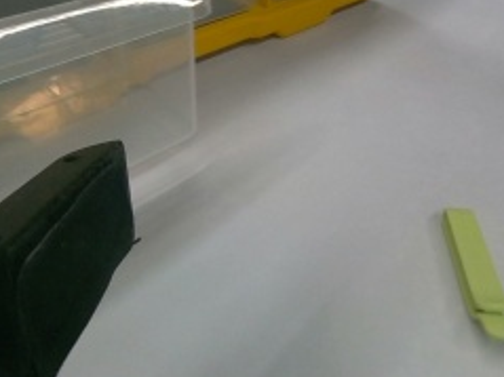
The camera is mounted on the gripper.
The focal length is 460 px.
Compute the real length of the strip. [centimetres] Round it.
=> about 6 cm
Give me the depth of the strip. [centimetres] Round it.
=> about 19 cm
